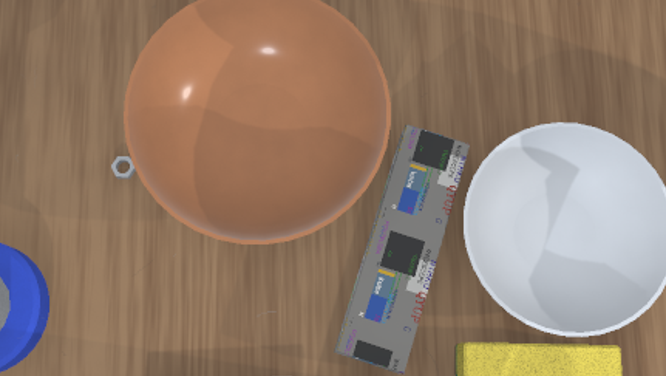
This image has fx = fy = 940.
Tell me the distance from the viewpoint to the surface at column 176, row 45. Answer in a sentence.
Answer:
By my estimate, the surface at column 176, row 45 is 70.9 cm from the camera.
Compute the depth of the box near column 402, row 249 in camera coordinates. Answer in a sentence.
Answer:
From the viewpoint of this photo, the box near column 402, row 249 is 69.2 cm away.
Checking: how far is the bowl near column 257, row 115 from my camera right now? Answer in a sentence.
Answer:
Seen from the camera, the bowl near column 257, row 115 lies at a depth of 74.2 cm.
